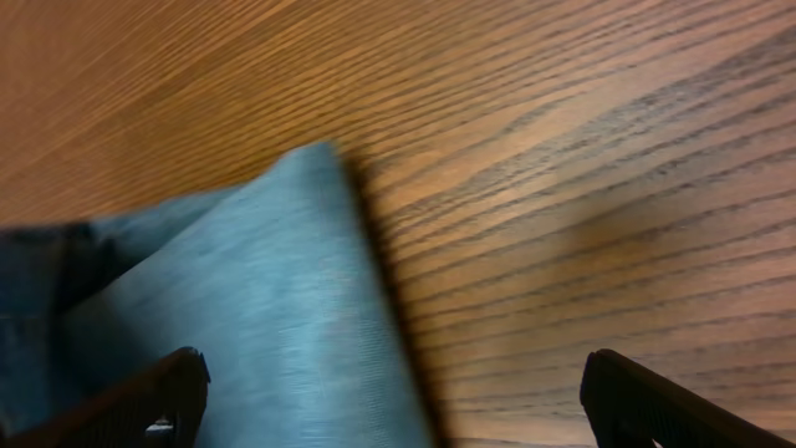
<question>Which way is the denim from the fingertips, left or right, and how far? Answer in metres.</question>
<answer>left by 0.083</answer>
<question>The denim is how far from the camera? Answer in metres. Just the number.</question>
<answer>0.203</answer>
